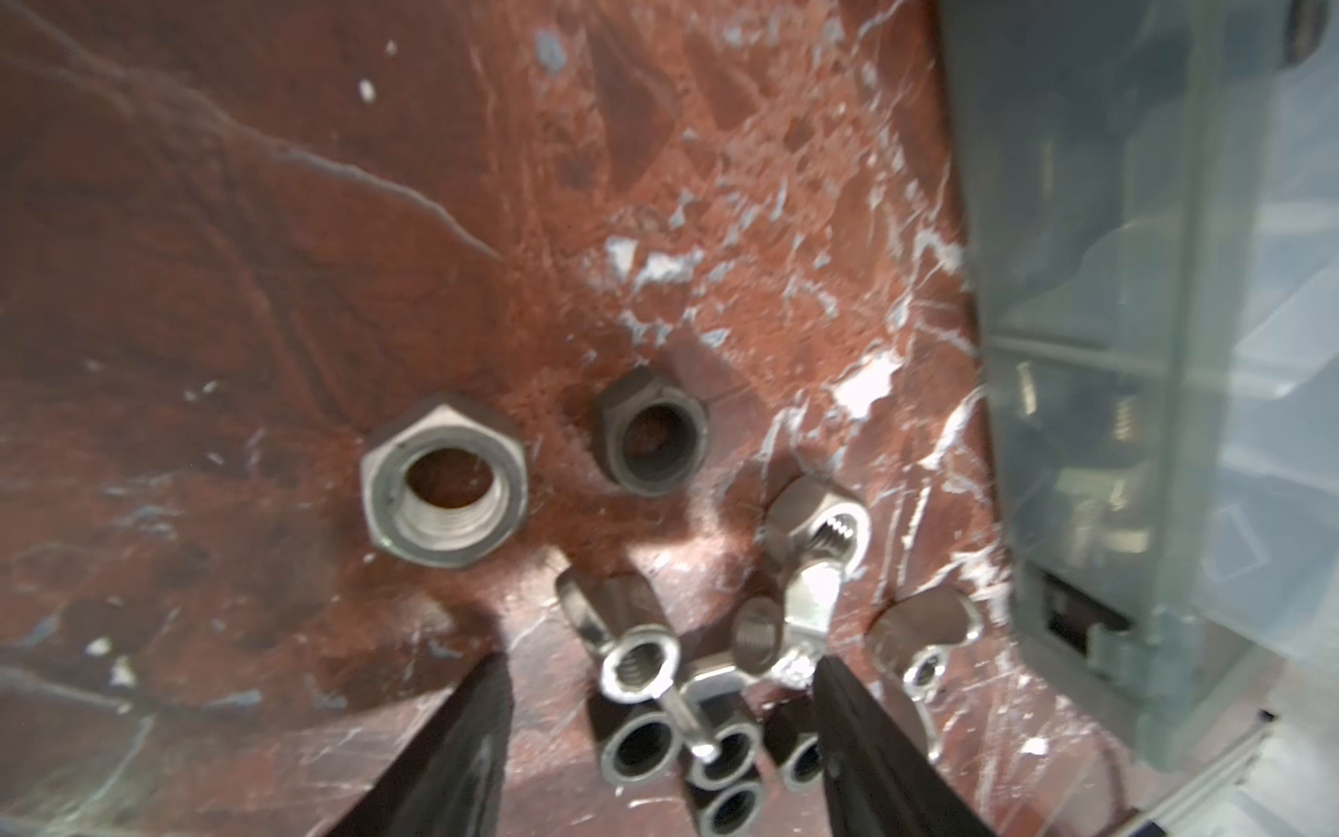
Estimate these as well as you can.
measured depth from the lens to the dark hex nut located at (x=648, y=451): 9.6 cm
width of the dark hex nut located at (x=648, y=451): 2.3 cm
